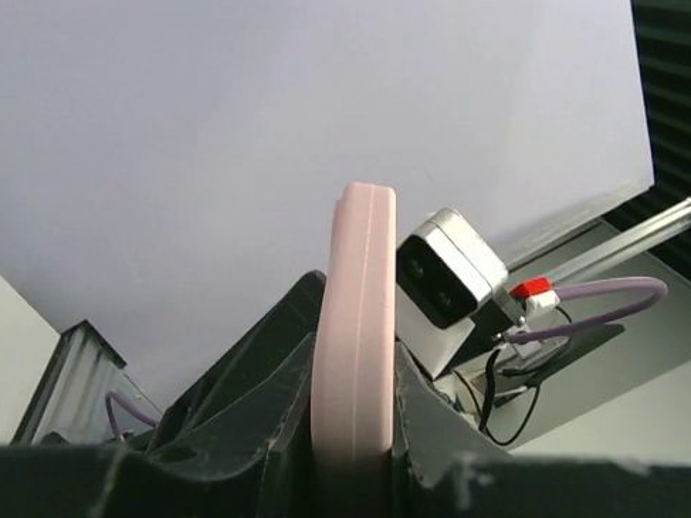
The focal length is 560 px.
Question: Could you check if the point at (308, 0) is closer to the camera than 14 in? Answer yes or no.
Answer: no

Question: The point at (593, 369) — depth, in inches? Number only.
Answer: 115.7

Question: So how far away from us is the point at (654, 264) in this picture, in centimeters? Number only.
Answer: 340.6

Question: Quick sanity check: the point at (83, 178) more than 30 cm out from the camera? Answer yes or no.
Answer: yes

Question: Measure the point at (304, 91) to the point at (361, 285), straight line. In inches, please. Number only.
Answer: 26.4

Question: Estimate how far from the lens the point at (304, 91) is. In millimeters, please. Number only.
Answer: 734

